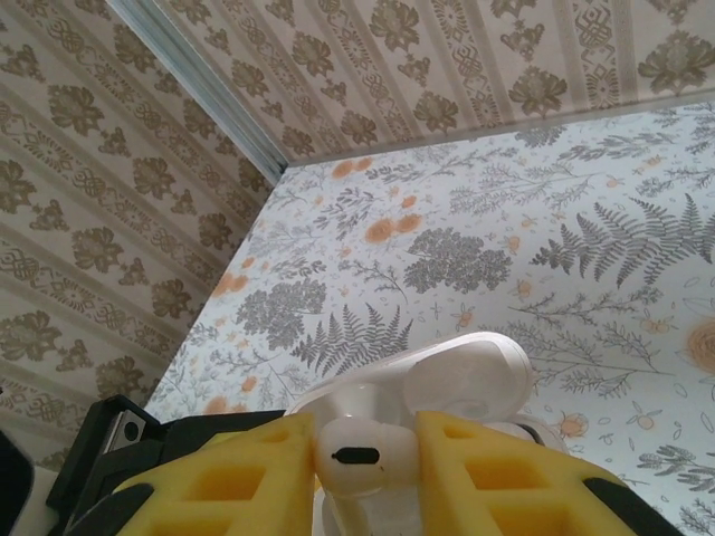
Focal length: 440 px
I want the one farther from the camera, the spot at pixel (244, 213) or the spot at pixel (278, 446).
=> The spot at pixel (244, 213).
The white earbud located at (358, 456) vs the spot at pixel (297, 66), which is nearer the lens?
=> The white earbud located at (358, 456).
How far are the spot at pixel (97, 357) and the spot at pixel (258, 444) from each other, in millimeters?
=> 671 millimeters.
between the spot at pixel (258, 444) and the spot at pixel (583, 335) which is further from camera
=> The spot at pixel (583, 335).
Quick check: how far is the spot at pixel (228, 64) from the white earbud located at (358, 456), in millimeters?
=> 752 millimeters.
